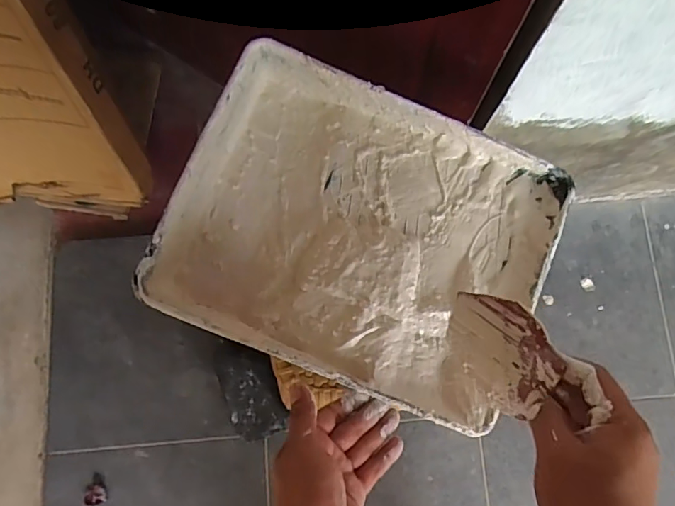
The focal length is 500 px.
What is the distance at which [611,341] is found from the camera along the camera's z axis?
923 millimetres

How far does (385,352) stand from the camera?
466 millimetres

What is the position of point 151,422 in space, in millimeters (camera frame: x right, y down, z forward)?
(-342, 313, 933)

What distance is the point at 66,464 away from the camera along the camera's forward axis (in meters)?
0.899

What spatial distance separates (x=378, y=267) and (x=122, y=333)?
0.661m

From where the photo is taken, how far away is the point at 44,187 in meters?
0.973

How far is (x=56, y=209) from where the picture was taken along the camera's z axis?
101.7cm

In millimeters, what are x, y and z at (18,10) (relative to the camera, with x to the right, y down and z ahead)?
(-406, -309, 653)

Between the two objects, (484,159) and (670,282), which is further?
(670,282)

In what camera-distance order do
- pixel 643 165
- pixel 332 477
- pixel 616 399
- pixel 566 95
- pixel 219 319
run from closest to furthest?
pixel 616 399
pixel 332 477
pixel 219 319
pixel 566 95
pixel 643 165

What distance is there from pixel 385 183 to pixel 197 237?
206mm

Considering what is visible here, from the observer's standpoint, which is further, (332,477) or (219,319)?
(219,319)

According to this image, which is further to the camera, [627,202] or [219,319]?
[627,202]

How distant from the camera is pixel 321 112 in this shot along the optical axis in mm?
542

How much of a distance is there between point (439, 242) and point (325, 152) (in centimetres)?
15.4

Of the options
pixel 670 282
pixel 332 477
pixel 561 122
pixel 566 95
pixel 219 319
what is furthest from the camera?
pixel 670 282

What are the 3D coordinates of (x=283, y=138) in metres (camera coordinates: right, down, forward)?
(-0.058, -0.125, 0.543)

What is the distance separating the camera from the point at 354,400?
17.62 inches

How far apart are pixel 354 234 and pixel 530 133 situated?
33.7 cm

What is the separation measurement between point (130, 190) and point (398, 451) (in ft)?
2.373

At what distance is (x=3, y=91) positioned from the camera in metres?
0.799

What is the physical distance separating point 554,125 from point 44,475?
102.4cm

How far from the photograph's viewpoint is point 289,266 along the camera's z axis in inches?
20.25
